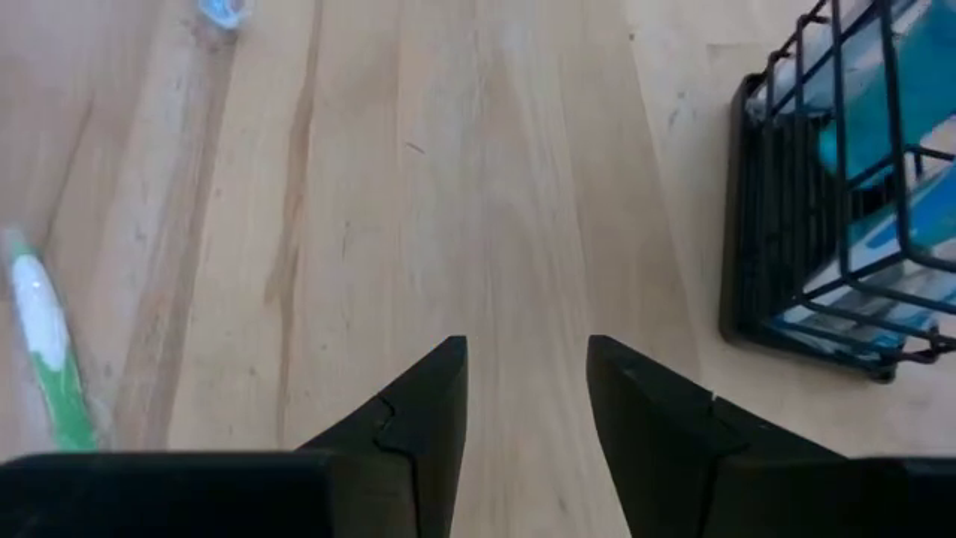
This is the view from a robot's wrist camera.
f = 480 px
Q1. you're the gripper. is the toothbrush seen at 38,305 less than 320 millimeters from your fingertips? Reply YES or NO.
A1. YES

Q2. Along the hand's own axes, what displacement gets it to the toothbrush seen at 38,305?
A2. left 205 millimeters / down 32 millimeters / forward 94 millimeters

